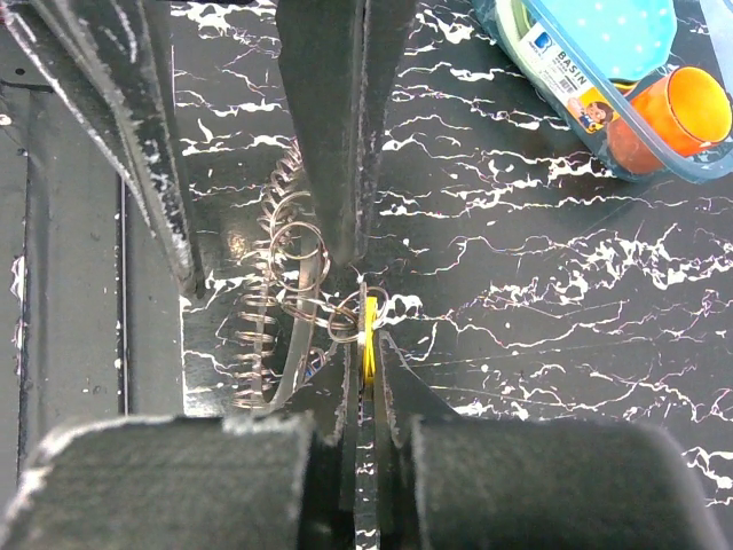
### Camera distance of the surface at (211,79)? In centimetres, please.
39.6 cm

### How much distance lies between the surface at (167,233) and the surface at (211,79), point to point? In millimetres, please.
367 mm

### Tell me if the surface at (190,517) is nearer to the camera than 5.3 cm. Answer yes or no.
yes

